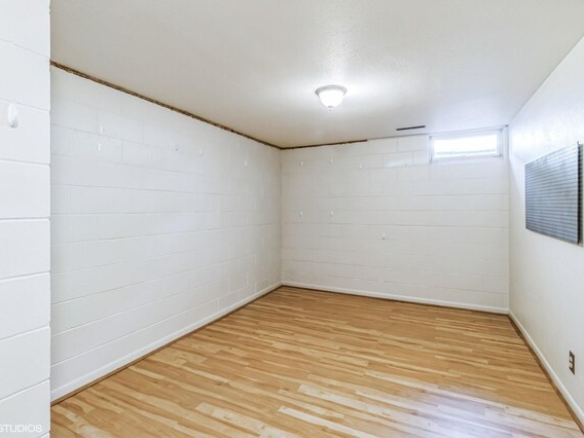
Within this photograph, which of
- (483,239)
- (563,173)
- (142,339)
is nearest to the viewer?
(563,173)

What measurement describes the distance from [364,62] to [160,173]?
7.21 feet

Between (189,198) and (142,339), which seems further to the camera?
(189,198)

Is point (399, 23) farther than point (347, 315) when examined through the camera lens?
No

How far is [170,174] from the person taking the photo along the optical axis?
3363 mm

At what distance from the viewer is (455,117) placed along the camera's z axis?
3.86m

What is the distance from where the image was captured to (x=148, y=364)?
9.46 ft

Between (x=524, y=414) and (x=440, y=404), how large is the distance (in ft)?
1.74

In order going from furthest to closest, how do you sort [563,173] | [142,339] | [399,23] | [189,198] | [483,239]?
[483,239] → [189,198] → [142,339] → [563,173] → [399,23]

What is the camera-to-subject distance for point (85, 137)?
256 cm

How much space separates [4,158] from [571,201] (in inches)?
121

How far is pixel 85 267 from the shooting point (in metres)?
2.54

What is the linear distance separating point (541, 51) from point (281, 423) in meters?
3.11

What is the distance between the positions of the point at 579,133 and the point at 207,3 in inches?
96.9

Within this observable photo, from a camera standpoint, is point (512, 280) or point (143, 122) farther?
point (512, 280)

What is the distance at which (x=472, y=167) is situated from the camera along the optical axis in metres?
4.45

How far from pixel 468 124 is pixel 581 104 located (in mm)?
2156

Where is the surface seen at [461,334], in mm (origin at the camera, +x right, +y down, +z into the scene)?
(1891, 1296, 3602)

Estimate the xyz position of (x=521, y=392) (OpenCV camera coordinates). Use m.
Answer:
(1.75, 1.32, 2.47)

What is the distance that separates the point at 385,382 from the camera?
259 centimetres

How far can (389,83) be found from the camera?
281 centimetres

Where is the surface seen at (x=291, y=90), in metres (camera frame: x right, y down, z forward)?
(-0.01, -1.19, 2.96)

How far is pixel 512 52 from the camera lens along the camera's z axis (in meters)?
2.27
